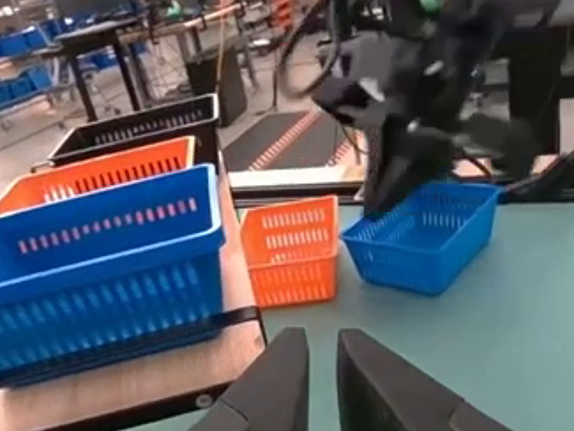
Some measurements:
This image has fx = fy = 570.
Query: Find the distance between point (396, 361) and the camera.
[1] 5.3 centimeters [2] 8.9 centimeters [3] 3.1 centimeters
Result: 2
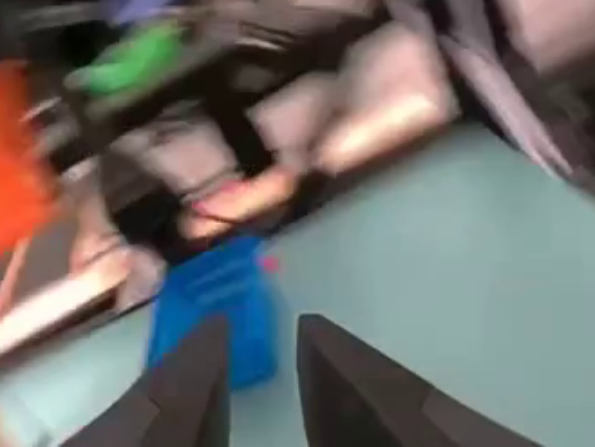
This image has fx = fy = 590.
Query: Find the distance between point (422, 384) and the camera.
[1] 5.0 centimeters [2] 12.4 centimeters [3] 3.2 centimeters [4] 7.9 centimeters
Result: 4
